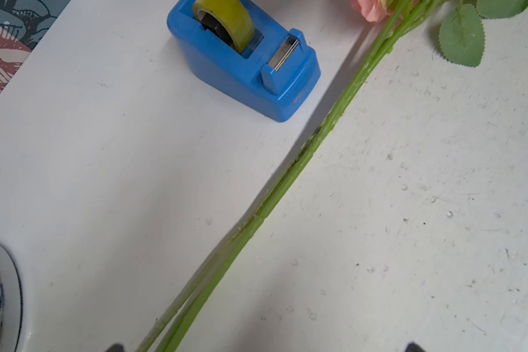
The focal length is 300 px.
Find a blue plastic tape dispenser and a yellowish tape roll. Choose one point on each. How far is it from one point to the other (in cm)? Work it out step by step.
Blue plastic tape dispenser: at (258, 61), depth: about 21.7 cm
Yellowish tape roll: at (216, 4), depth: about 20.5 cm
Gap in the image plane: about 4.3 cm
Depth gap = 21.7 - 20.5 = 1.2 cm
Straight-line distance = sqrt(gap in the image plane^2 + depth gap^2) = sqrt(4.3^2 + 1.2^2) = 4.5 cm
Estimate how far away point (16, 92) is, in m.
0.34
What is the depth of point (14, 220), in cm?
28.1
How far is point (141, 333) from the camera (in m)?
0.21
